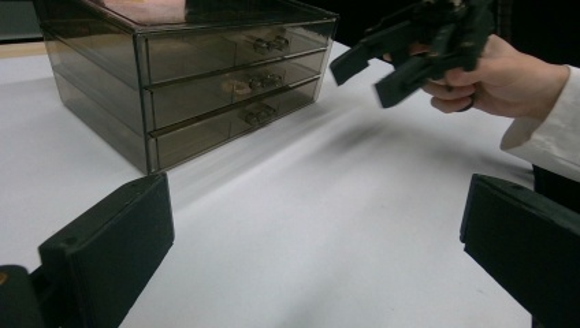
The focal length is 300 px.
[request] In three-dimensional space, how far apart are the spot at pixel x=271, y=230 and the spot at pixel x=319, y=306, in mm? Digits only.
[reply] 60
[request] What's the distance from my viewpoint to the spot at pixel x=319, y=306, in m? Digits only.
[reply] 0.17
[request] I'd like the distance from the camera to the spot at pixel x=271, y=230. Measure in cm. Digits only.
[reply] 21
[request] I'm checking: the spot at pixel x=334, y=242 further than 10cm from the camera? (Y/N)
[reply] Y.
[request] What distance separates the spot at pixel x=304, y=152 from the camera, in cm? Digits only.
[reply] 29
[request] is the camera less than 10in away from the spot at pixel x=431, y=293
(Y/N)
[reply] Y.
